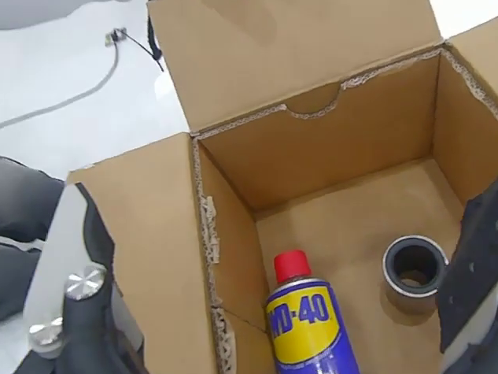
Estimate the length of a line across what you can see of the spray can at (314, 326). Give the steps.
True size ≈ 6.0 cm
Opposite edges: (272, 338), (341, 319)
Size in the image = sqrt((341 - 272)^2 + (338 - 319)^2) = 72 px
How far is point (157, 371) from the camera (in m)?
0.221
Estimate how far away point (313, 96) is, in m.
0.315
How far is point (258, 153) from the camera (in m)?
0.349
